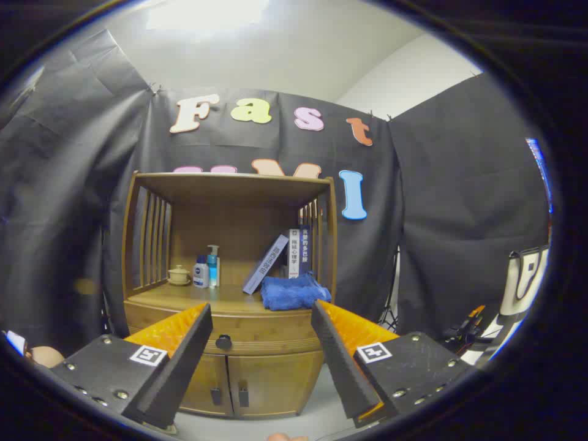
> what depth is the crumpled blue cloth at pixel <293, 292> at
The range from the camera to the crumpled blue cloth at pixel <293, 292> is 47.2cm.
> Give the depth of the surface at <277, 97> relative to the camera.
The range from the camera to the surface at <277, 97> is 114.2cm.
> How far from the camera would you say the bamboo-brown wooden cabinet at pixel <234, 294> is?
From the viewpoint of this photo, the bamboo-brown wooden cabinet at pixel <234, 294> is 60.6cm away.
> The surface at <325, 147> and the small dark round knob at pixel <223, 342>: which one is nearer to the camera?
The nearer to the camera, of the surface at <325, 147> and the small dark round knob at pixel <223, 342>, is the small dark round knob at pixel <223, 342>.
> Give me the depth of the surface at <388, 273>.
In camera coordinates, the surface at <388, 273> has a depth of 110.8cm.
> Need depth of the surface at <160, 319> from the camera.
The camera sees the surface at <160, 319> at a depth of 34.6cm.
